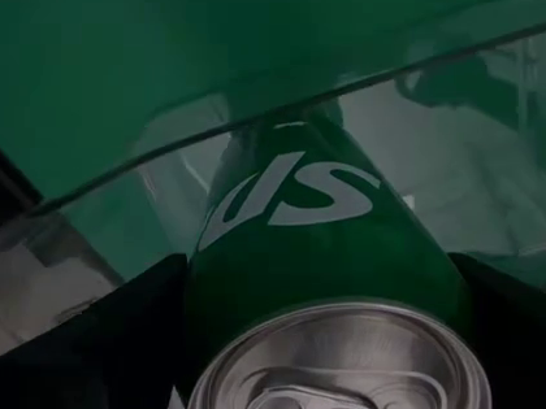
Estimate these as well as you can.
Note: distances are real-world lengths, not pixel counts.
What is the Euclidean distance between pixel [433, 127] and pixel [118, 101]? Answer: 15.3 centimetres
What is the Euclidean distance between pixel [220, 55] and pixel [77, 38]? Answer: 6.5 centimetres
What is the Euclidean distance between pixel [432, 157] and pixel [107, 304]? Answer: 17.9 centimetres
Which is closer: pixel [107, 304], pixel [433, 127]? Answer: pixel [107, 304]
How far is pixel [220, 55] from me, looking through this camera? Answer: 19.1 centimetres
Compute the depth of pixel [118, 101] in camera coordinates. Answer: 20.4 centimetres
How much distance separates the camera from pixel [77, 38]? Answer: 18.9 centimetres
